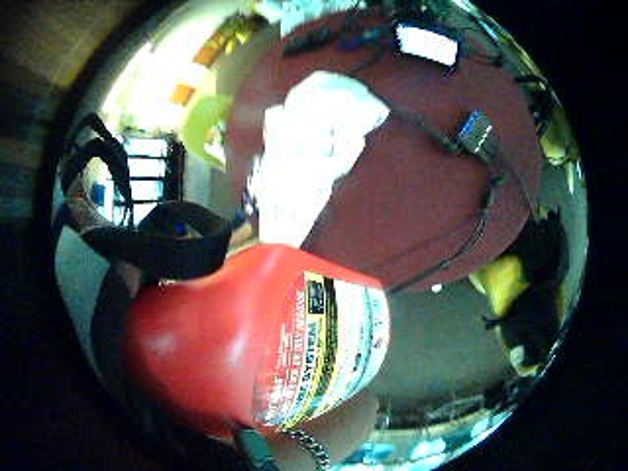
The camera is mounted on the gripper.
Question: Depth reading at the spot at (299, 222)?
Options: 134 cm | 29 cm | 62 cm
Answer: 29 cm

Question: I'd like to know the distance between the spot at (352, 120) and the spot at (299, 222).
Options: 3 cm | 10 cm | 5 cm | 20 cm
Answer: 20 cm

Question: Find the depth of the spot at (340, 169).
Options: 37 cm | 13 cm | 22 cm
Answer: 22 cm

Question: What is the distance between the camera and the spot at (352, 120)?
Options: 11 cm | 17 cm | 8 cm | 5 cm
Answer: 17 cm

